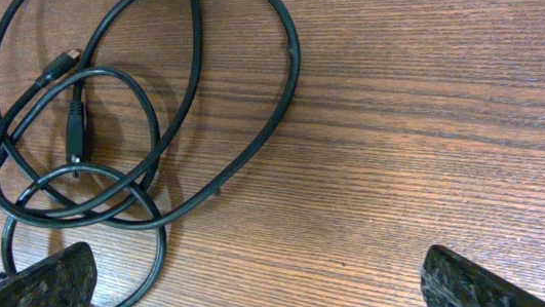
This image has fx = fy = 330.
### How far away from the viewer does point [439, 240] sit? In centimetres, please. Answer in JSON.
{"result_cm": 16.0}

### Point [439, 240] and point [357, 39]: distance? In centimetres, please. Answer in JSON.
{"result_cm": 11.1}

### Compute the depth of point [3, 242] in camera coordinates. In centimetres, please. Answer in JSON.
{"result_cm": 20.8}

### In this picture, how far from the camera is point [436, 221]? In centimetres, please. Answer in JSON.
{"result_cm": 16.2}

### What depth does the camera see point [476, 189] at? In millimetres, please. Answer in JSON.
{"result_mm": 159}

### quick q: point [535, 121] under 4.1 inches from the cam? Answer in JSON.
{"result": false}

